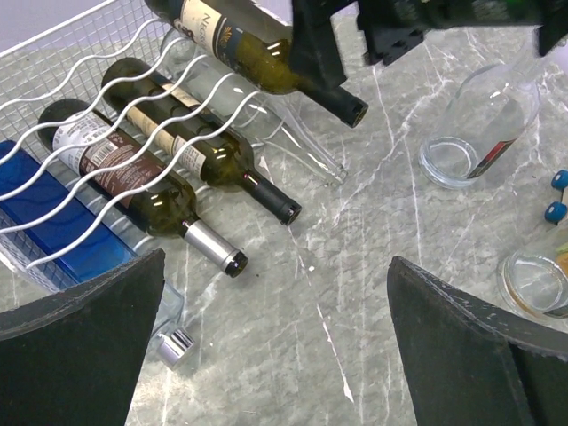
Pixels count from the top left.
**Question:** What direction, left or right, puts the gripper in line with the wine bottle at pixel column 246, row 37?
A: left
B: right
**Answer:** A

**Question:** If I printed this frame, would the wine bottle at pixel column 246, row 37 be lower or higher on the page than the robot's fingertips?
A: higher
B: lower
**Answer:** A

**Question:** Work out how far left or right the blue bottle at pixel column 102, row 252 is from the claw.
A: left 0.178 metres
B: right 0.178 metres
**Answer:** A

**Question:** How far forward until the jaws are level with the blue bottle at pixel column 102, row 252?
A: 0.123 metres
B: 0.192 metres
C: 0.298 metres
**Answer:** A

